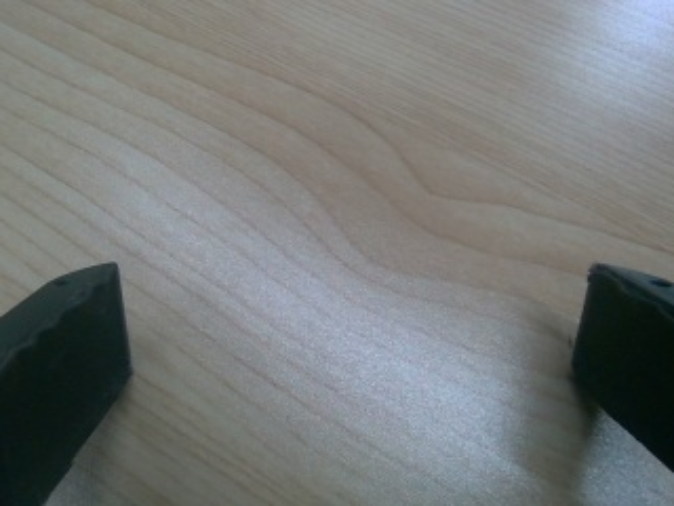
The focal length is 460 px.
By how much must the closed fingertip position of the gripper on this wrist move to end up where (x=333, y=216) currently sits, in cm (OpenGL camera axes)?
(-0.3, 1.6, -0.1)

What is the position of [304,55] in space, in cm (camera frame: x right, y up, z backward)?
(-1.0, 6.0, -13.8)

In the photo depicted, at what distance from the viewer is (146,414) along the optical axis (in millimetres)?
92

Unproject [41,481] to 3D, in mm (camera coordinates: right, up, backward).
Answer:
(-40, -31, -60)

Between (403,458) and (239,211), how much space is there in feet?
0.219

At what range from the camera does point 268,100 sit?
0.129 m

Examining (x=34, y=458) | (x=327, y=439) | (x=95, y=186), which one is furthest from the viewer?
(x=95, y=186)

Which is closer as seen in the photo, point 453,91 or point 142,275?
point 142,275

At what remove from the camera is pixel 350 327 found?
0.102m

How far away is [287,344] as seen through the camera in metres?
0.100

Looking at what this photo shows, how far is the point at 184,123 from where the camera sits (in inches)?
4.89

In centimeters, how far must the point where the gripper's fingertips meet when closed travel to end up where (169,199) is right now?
4.9

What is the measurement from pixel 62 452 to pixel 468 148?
112 millimetres

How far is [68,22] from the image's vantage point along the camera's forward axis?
14.0 centimetres

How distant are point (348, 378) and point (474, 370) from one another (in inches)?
1.07

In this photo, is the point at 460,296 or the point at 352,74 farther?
the point at 352,74

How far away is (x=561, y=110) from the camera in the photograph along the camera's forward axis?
0.434 feet

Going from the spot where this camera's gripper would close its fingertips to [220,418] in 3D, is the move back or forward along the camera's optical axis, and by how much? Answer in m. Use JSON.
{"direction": "back", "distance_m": 0.020}

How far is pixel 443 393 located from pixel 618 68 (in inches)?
4.44

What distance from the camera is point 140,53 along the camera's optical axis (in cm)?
13.5

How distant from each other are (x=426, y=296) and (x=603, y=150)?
6.7cm

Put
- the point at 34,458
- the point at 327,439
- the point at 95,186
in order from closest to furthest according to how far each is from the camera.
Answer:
the point at 34,458 → the point at 327,439 → the point at 95,186

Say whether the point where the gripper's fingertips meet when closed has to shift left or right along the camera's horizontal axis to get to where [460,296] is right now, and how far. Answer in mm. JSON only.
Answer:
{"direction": "right", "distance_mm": 26}

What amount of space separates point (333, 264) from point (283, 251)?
0.041 feet

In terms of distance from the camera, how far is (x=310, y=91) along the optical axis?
131 millimetres

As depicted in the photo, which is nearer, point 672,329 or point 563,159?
point 672,329

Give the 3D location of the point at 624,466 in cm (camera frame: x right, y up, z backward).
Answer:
(5.7, -4.3, -9.4)
